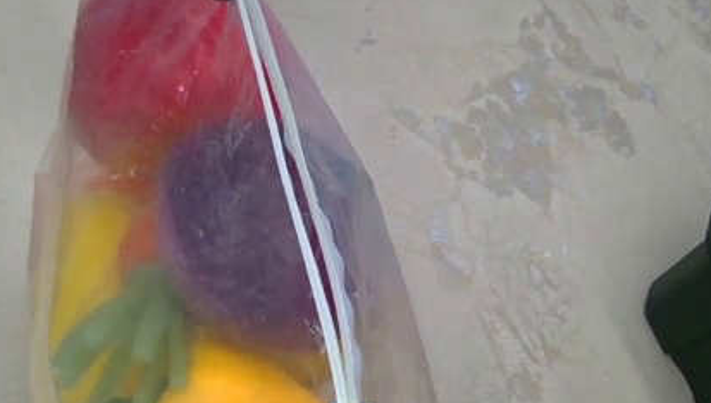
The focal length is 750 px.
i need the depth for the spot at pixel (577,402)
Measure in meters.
approximately 0.411 m
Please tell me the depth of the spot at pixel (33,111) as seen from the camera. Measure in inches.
approximately 16.6 in
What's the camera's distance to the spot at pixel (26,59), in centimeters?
approximately 43.7 cm
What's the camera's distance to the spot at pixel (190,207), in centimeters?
approximately 22.2 cm
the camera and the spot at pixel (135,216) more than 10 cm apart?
yes
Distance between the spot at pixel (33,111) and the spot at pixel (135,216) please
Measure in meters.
approximately 0.228 m
